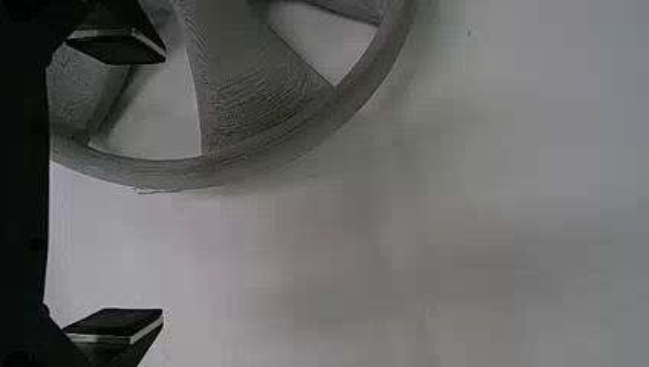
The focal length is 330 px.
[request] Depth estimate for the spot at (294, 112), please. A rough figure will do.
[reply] It's roughly 20cm from the lens.
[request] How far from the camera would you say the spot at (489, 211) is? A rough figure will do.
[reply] Estimated at 21cm.
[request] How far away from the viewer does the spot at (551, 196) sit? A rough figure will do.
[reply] About 20cm.
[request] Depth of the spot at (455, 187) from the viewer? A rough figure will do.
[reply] It's about 21cm away.
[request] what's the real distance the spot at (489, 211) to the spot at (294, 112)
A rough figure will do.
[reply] Best guess: 14cm.
